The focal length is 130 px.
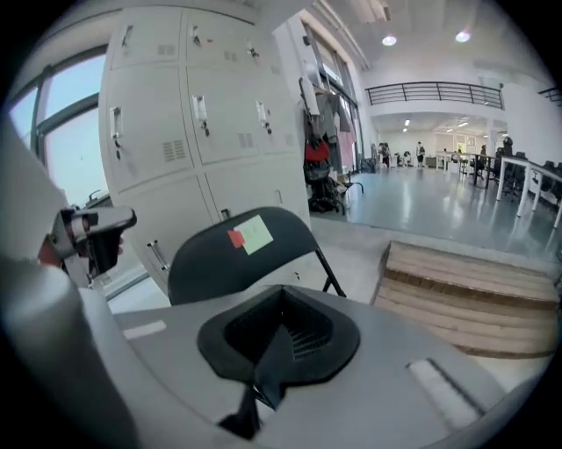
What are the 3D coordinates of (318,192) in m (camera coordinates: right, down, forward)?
(0.377, -0.325, 1.445)

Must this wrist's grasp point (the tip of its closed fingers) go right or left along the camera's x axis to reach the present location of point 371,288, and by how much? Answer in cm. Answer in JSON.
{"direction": "right", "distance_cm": 62.3}

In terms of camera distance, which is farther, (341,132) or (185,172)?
(341,132)

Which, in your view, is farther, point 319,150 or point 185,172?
point 319,150

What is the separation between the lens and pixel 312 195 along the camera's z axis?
1.584 m

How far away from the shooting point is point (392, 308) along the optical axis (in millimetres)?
542

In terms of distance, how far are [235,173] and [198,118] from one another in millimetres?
247

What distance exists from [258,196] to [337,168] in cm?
128.5

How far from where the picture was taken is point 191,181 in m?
0.383

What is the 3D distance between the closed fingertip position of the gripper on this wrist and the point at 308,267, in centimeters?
101.6

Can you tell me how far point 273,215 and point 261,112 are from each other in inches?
20.56

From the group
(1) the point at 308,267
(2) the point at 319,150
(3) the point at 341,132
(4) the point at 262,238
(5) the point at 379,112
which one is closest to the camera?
(4) the point at 262,238

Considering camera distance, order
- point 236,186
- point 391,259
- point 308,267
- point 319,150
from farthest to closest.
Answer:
point 319,150
point 308,267
point 391,259
point 236,186

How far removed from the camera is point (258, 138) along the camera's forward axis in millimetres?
538

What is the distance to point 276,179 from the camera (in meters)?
0.652

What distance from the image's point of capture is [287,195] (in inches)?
28.67

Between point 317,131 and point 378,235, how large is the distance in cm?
115.4

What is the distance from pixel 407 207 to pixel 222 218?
1930mm

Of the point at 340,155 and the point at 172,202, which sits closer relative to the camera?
the point at 172,202

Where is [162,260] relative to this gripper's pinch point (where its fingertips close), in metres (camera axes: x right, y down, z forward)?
(-0.394, 0.074, 0.232)

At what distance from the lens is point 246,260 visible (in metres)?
0.316

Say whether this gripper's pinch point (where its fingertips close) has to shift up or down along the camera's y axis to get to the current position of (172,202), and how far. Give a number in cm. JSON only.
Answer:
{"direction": "up", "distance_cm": 11.5}

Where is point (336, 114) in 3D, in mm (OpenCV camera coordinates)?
(595, -1226, 1220)

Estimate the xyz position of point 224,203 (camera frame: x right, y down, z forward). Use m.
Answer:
(-0.231, -0.068, 0.482)

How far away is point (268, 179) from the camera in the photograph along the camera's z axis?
617mm

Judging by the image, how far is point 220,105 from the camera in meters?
0.386

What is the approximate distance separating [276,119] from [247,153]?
27.4 centimetres
